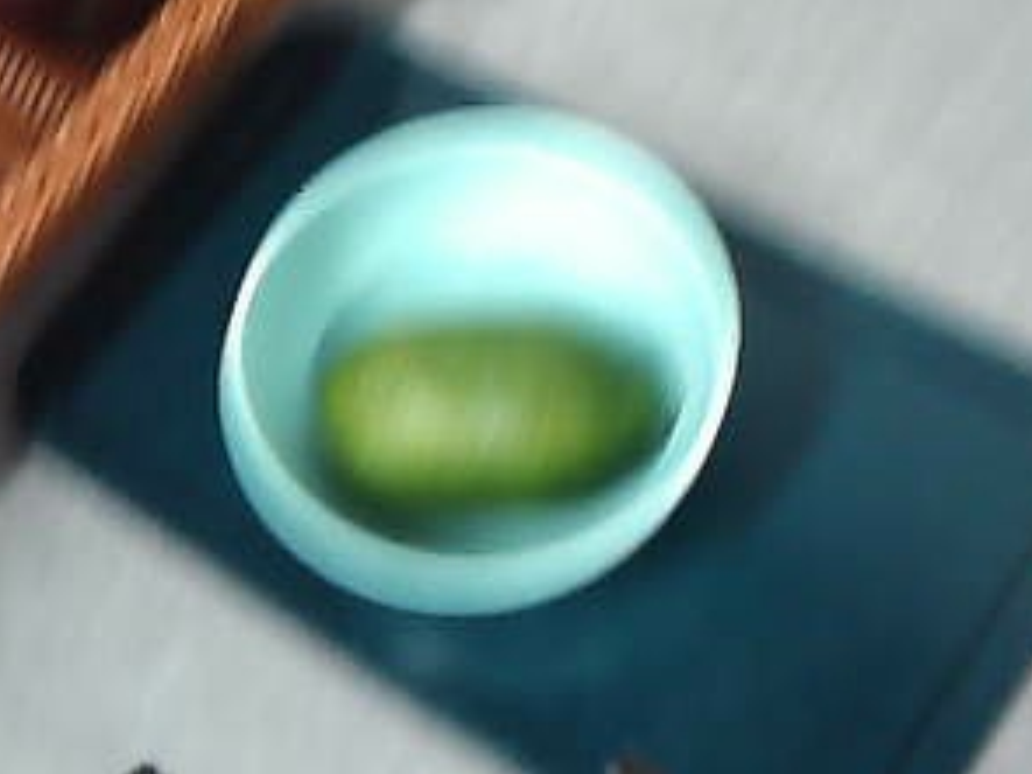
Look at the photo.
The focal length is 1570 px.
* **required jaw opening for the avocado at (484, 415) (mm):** 45
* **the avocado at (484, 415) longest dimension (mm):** 84
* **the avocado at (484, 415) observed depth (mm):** 366
